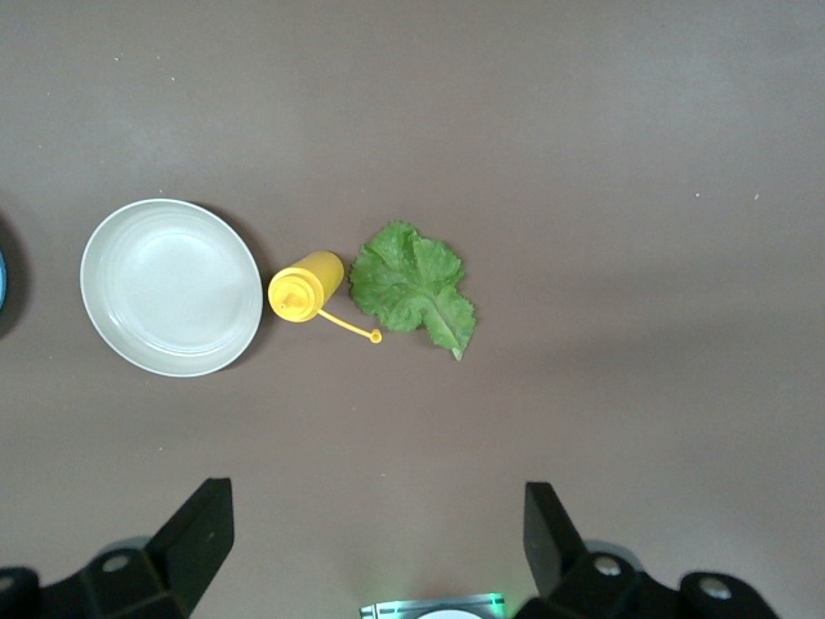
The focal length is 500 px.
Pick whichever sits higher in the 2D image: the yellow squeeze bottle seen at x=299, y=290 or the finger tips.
The yellow squeeze bottle seen at x=299, y=290 is higher in the 2D image.

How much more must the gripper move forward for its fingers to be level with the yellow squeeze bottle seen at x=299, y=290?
0.254 m more.

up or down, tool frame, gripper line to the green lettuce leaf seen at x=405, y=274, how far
Moving 0.056 m up aligns it.

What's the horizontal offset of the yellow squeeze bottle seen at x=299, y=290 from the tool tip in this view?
My estimate is 0.082 m left.

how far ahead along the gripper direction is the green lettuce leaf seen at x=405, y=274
Close to 0.391 m.

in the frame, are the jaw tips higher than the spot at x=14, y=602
Yes.

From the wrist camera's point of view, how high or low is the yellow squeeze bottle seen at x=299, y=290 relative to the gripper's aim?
Just 0.048 m up.

